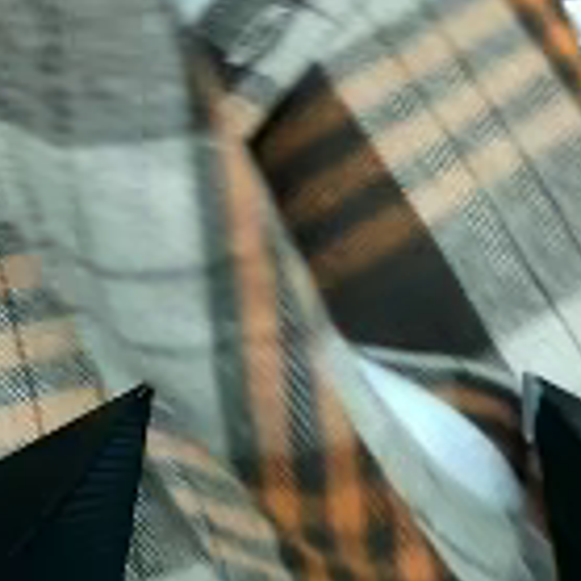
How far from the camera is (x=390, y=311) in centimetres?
21.8

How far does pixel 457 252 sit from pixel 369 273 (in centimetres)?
2.0

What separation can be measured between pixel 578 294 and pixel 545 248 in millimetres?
13

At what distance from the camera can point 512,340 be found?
0.220 meters

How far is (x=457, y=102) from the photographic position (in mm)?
217

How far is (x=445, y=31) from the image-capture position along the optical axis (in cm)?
21.7

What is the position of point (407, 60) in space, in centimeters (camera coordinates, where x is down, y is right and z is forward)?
(-5.0, 2.5, 21.5)

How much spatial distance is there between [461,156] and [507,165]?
0.011 m

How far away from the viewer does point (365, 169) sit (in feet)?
0.709

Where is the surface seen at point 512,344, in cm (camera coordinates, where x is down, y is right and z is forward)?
(1.2, 4.9, 22.0)

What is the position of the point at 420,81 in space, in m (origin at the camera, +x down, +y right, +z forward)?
(-0.045, 0.028, 0.216)

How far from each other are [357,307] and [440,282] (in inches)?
0.75

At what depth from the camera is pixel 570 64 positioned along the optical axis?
0.713 ft

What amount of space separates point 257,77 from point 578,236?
0.260 ft

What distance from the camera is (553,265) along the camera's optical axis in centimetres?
22.2

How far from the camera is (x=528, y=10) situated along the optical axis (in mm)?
216

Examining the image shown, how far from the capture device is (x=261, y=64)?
0.702 ft
